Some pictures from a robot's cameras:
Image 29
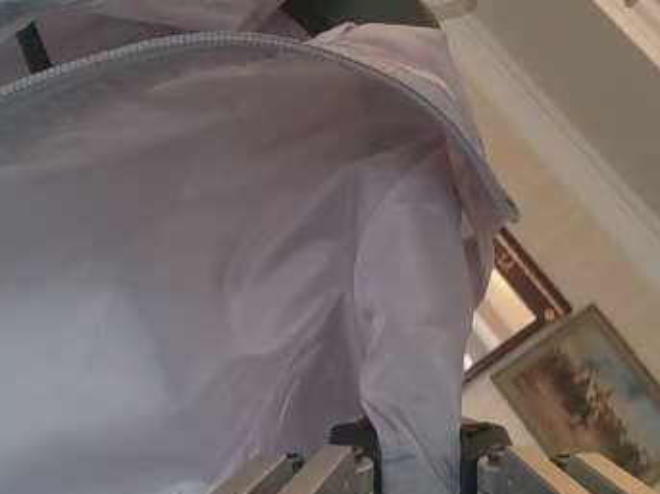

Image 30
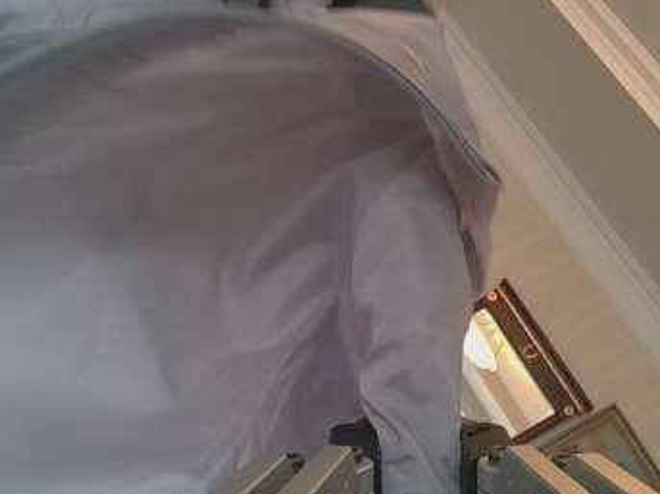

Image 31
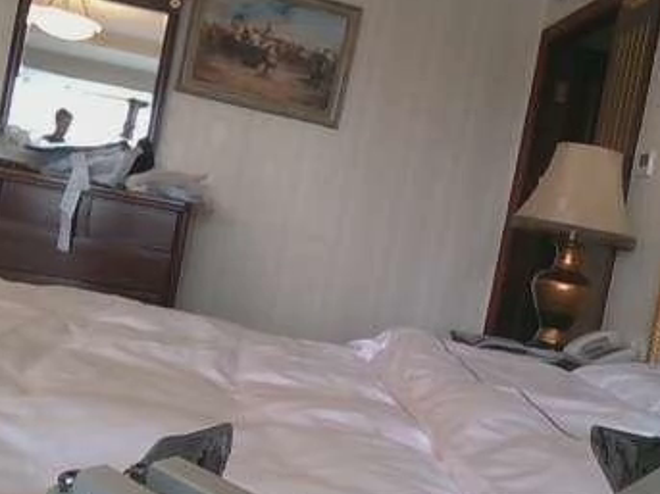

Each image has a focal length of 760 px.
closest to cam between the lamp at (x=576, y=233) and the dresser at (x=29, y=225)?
the lamp
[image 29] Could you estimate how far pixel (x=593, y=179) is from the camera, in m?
approximately 3.74 m
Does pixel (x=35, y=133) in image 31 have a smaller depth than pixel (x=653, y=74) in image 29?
no
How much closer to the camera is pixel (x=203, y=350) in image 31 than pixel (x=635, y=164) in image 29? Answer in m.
2.09 m
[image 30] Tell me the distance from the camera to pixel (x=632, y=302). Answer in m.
approximately 3.67 m
